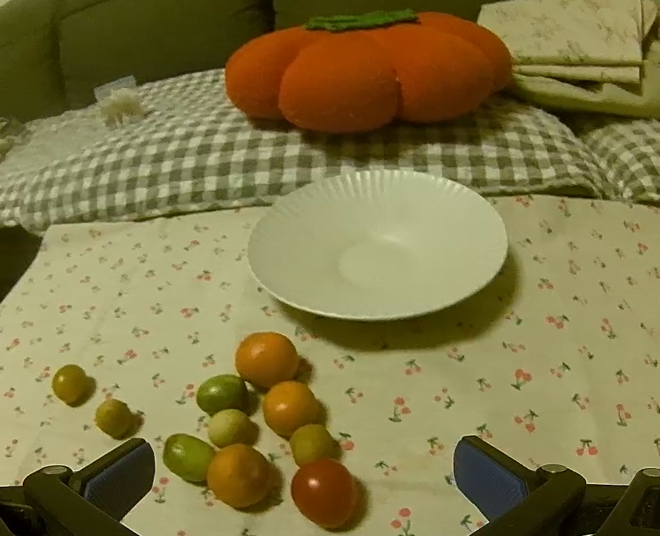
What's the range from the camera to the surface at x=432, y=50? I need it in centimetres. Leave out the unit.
44.6

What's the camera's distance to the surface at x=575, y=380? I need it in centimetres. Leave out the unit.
27.5

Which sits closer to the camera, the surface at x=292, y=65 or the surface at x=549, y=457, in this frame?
surface at x=549, y=457

